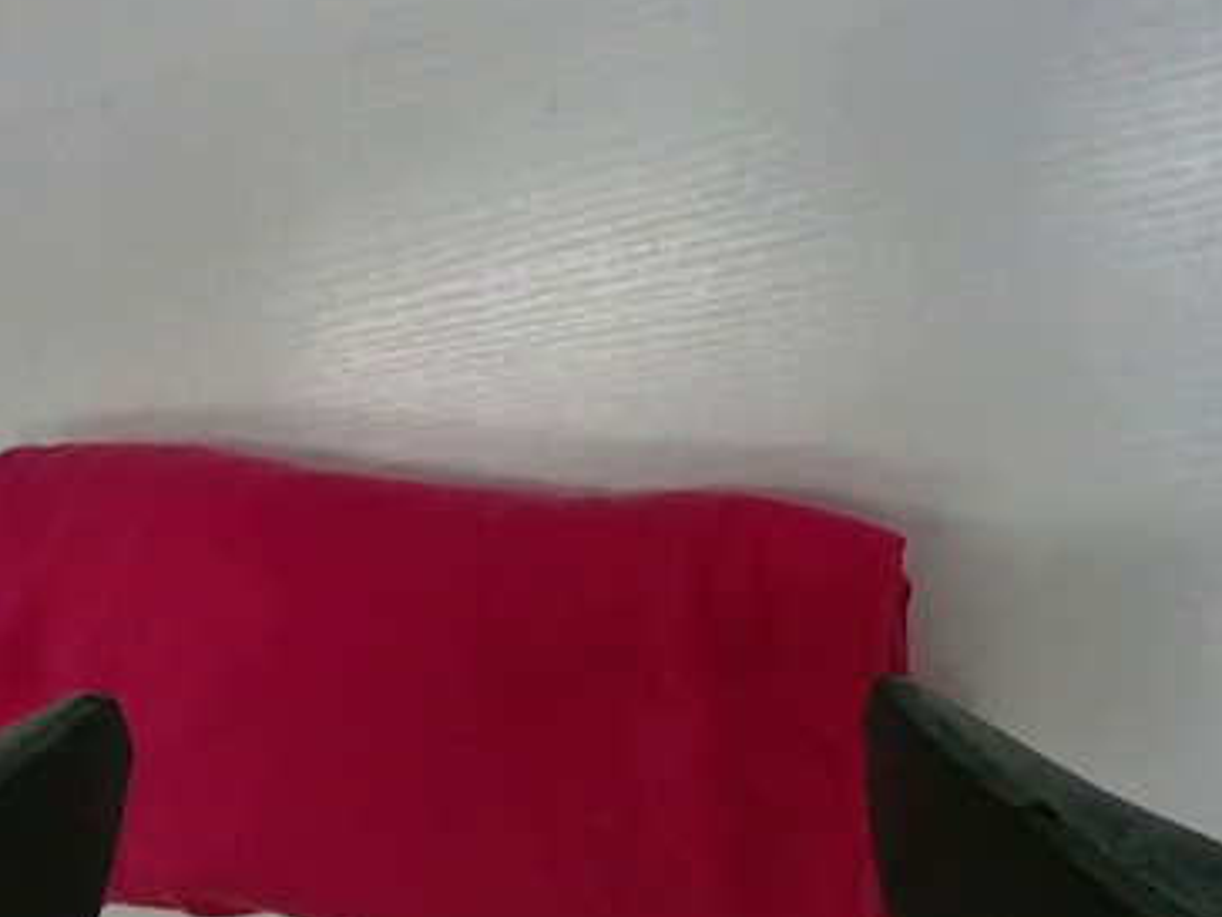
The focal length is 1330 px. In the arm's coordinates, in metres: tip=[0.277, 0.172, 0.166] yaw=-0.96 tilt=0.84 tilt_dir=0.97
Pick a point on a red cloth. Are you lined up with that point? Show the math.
Red cloth: at (535, 737)
Going straight down, the gripper lands at: (724, 592)
Offset right in the image: about -0.036 m
Offset up in the image: about -0.029 m
Image right, in the arm's axes = (cos(yaw), sin(yaw)) = (cos(-0.96), sin(-0.96)) = (0.574, -0.819)
Image up, in the arm's axes = (-sin(yaw), cos(yaw)) = (0.819, 0.574)
Move = offset right * image right + offset up * image up = -0.036 * (0.574, -0.819) + (-0.029) * (0.819, 0.574) = (-0.044, 0.013) m
New position = tip + move = (0.277, 0.172) + (-0.044, 0.013) = (0.233, 0.185) m
Distance to move = sqrt((-0.044)^2 + 0.013^2) = 0.046 m
Lined up (within 0.02 m)? 0.046 >= 0.02, so no
